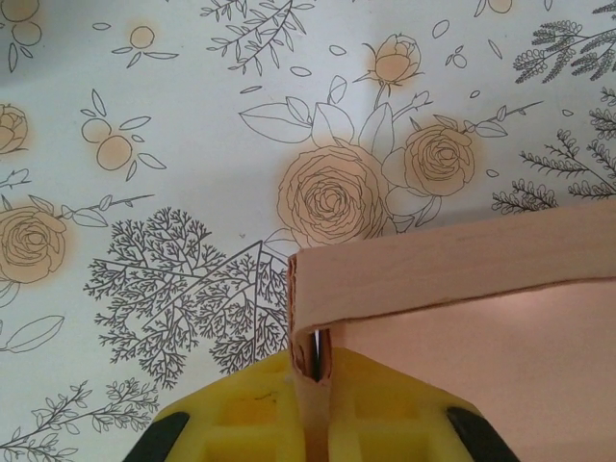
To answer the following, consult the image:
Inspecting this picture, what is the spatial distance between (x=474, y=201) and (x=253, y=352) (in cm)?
9.5

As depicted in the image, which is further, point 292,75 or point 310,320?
point 292,75

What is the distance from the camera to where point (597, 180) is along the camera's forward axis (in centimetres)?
13.8

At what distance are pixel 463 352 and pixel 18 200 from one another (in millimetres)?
159

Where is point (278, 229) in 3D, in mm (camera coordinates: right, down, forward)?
(-11, -1, 131)

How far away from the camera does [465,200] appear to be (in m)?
0.14

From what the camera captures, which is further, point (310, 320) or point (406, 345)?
point (406, 345)

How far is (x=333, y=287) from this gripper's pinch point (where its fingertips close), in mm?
28

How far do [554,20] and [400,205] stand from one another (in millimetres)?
93

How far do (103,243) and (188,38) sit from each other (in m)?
0.08

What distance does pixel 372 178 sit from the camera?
0.13 m

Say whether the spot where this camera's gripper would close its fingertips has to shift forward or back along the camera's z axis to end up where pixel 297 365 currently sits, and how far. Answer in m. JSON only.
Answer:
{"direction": "back", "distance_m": 0.020}

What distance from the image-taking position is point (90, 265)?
0.13 m

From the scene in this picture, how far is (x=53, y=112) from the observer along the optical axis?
0.13 metres

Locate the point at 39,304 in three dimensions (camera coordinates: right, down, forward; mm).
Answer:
(-92, 25, 126)

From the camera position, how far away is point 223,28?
134 millimetres

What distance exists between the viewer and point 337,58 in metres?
0.14

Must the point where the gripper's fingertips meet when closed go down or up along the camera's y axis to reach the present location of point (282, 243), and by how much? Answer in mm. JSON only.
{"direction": "up", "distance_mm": 30}

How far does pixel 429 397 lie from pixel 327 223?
75mm

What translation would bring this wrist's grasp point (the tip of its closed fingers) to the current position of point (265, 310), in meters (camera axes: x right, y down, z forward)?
(-0.018, -0.007, 0.036)

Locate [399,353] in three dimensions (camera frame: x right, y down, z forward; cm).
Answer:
(2.9, 4.0, 12.2)

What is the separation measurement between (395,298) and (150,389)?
9.9 centimetres

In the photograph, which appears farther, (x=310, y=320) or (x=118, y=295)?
(x=118, y=295)

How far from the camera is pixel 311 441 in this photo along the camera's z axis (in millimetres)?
68

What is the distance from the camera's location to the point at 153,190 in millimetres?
130
